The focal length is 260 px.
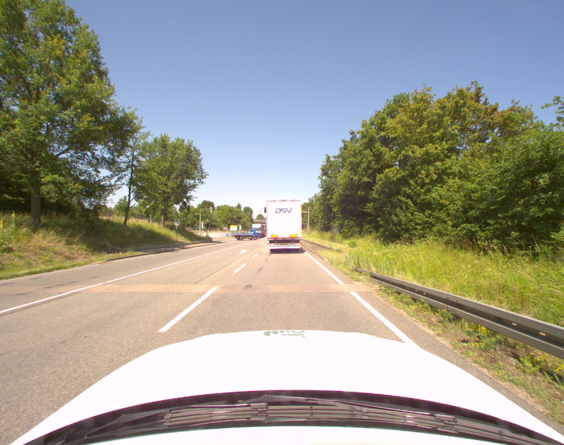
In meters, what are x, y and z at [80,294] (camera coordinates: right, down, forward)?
(-5.04, 1.80, 6.43)

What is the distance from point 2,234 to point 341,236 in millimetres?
23965

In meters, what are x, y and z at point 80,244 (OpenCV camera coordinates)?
(-13.81, 1.53, 17.78)

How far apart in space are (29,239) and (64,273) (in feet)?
23.3

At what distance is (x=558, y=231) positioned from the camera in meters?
6.52

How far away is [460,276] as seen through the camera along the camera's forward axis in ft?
22.1

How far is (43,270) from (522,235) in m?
17.3

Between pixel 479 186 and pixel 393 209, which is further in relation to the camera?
pixel 393 209

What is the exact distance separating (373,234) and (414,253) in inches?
367

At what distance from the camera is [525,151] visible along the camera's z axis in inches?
293

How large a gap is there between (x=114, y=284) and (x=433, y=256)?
10.6 meters

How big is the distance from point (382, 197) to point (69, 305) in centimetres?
1826

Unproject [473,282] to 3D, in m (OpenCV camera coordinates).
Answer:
(5.24, 1.63, 7.10)

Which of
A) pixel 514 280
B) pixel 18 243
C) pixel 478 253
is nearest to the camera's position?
pixel 514 280

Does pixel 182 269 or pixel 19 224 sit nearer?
pixel 182 269

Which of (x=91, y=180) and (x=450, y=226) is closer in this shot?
(x=450, y=226)

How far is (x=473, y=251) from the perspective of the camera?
859 cm

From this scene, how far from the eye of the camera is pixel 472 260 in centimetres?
731

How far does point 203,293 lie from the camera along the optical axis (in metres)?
6.52

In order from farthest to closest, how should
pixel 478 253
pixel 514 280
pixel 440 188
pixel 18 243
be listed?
pixel 18 243
pixel 440 188
pixel 478 253
pixel 514 280

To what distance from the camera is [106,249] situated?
18788mm

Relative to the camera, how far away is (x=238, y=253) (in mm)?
20355

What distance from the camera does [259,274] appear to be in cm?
945
